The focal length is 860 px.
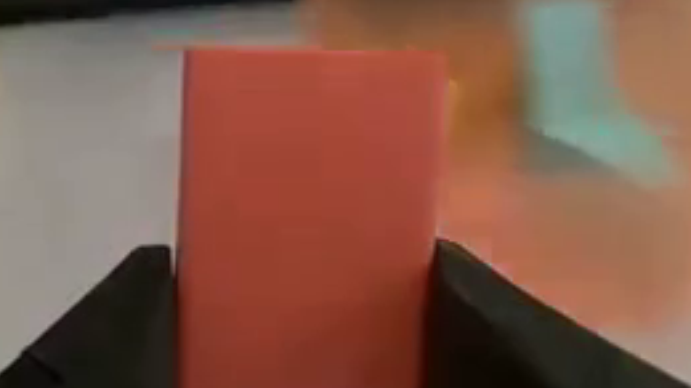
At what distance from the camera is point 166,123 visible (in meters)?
0.366

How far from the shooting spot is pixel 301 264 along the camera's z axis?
9.9 centimetres

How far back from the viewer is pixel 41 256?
0.312 meters

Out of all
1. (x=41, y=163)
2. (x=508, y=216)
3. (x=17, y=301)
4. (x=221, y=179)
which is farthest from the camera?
(x=41, y=163)

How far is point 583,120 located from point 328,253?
0.761 feet

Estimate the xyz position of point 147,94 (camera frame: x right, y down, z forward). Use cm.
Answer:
(-8.9, -4.5, 38.1)

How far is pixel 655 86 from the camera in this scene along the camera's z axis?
1.066 feet

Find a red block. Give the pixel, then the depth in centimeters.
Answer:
[306, 301], 10.0 centimeters

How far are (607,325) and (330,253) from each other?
20.5 cm

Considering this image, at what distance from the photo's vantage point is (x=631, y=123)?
1.035ft

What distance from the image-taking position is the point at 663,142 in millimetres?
301

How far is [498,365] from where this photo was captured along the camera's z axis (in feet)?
0.265

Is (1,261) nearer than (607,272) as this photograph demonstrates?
No

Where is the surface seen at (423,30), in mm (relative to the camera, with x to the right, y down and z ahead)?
(34, -73, 397)

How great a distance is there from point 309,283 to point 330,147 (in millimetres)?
16

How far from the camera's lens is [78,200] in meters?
0.333

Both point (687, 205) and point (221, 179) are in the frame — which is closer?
point (221, 179)

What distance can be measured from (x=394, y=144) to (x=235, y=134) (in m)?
0.018
